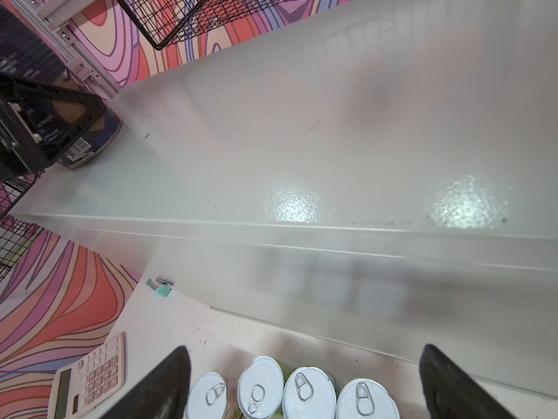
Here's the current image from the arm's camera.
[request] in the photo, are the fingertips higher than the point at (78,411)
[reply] yes
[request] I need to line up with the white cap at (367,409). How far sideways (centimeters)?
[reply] 8.3 to the right
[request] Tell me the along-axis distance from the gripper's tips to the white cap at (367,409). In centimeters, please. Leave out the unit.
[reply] 10.4
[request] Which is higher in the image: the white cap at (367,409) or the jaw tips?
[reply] the jaw tips
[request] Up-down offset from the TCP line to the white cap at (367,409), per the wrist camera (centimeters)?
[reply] 23.5 down
